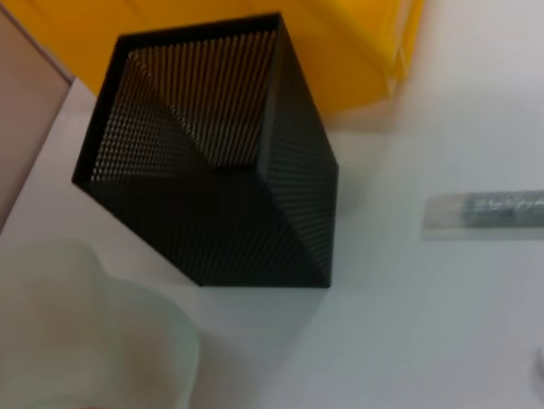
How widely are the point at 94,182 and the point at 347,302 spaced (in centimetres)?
12.9

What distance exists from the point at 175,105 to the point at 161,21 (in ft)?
0.15

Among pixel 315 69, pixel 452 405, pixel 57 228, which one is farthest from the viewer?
pixel 57 228

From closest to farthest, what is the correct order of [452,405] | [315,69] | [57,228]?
1. [452,405]
2. [315,69]
3. [57,228]

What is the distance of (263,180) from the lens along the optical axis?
18.0 centimetres

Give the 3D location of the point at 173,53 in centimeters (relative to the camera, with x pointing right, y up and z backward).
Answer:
(-4.1, 6.3, -23.2)

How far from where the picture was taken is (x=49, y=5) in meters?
0.28

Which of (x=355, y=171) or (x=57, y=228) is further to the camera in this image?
(x=57, y=228)

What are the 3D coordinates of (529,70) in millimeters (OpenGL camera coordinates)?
(134, 70, -291)

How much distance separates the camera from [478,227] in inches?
10.12

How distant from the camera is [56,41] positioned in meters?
0.32

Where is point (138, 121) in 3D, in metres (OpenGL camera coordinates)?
(-0.057, 0.035, -0.237)

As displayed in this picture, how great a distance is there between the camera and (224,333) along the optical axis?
0.27m

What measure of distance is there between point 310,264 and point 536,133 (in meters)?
0.13

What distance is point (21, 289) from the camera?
10.56 inches

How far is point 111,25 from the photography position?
28.6 cm

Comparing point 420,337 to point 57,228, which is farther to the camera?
point 57,228

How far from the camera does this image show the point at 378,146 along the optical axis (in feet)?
0.97

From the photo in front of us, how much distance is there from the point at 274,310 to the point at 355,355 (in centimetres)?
4.5

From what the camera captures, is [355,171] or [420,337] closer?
[420,337]

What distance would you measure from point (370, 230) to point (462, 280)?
0.161ft

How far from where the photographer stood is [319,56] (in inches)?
10.40

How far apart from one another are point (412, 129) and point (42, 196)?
23.2cm
